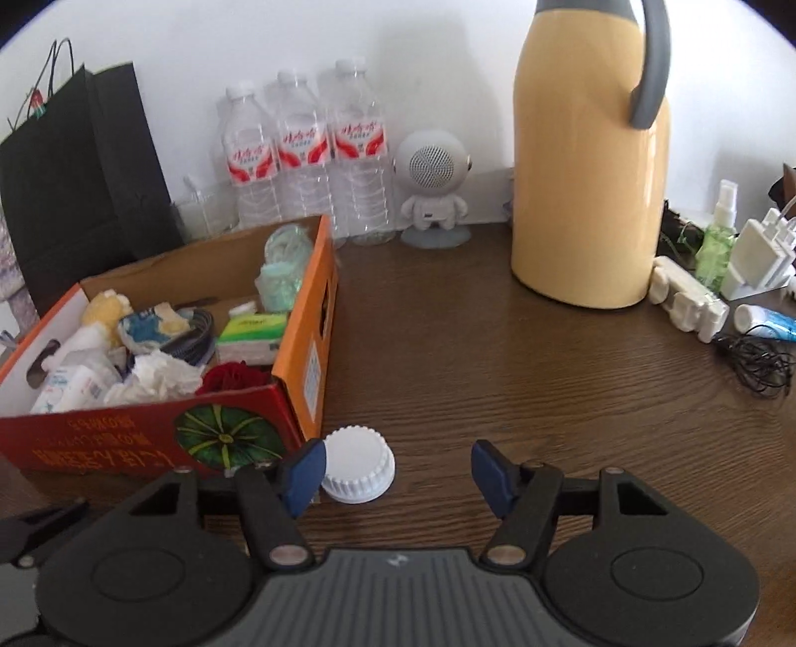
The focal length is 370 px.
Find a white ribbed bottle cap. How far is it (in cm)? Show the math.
Pixel: (360, 461)
Endpoints: (357, 503), (361, 426)
Apparent size = sqrt((361 - 357)^2 + (503 - 426)^2) = 77 px
True size: about 4.0 cm
Distance from the camera = focal length * true size / apparent size = 370 * 4.0 / 77 = 19.2 cm
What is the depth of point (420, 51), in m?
0.32
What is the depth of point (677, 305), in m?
0.25
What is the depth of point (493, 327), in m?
0.28
